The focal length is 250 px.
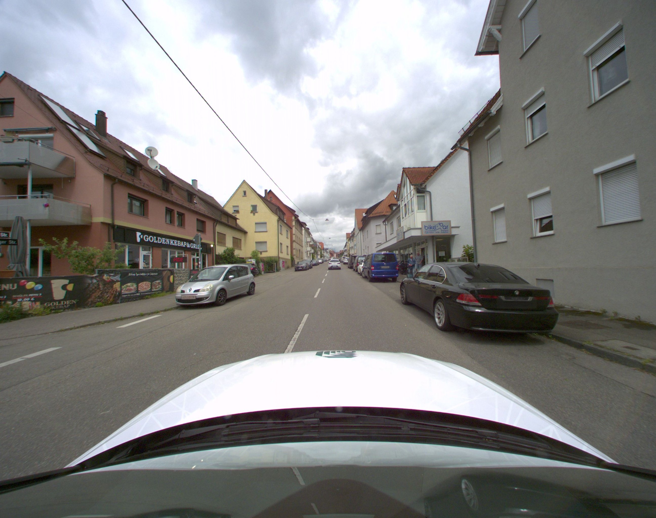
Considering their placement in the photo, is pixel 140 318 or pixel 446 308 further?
pixel 140 318

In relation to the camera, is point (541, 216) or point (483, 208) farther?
point (483, 208)

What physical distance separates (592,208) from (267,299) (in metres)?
10.4

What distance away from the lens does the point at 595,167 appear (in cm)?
595

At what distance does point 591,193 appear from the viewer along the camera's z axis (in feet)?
19.9

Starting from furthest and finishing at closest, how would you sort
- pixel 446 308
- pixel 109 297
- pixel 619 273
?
pixel 109 297, pixel 619 273, pixel 446 308

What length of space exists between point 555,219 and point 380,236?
3303 centimetres

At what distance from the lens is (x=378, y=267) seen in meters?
15.8

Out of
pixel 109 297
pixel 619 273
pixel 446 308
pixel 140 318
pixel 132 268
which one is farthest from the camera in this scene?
pixel 132 268

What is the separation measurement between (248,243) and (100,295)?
27.6 meters

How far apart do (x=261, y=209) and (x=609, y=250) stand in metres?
36.2

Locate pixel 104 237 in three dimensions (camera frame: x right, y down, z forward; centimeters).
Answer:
(-1324, -112, 1426)

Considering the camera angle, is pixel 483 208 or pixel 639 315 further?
pixel 483 208

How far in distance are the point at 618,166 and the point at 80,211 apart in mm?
22581

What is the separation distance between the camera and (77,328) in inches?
271

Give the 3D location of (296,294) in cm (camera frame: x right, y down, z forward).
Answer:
(-158, 161, 1094)

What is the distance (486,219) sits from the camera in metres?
10.3

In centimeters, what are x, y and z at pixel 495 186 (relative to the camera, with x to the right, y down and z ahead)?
(640, -274, 962)

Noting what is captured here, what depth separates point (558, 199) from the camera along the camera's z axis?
6950 millimetres

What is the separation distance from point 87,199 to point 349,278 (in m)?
17.0

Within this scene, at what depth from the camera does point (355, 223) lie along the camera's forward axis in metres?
67.6

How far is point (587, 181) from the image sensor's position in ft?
20.2

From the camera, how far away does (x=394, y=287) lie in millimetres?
12912
